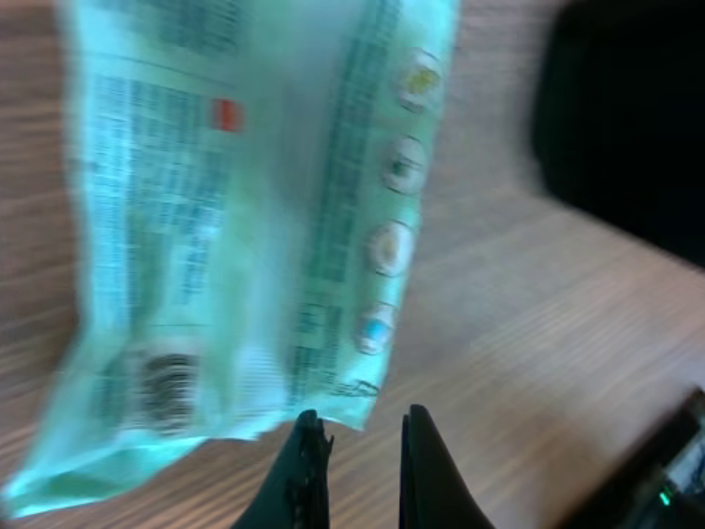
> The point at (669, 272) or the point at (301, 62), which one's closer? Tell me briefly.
The point at (301, 62) is the nearer one.
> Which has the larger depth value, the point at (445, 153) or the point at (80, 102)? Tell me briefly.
The point at (445, 153) is farther.
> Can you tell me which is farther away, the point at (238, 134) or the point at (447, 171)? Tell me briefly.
The point at (447, 171), I'd say.
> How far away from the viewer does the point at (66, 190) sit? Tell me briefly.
Estimated at 97 mm.
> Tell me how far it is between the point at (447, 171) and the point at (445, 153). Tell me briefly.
Around 6 mm, point to point.
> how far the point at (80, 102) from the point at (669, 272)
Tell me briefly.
Roughly 324 mm in a straight line.
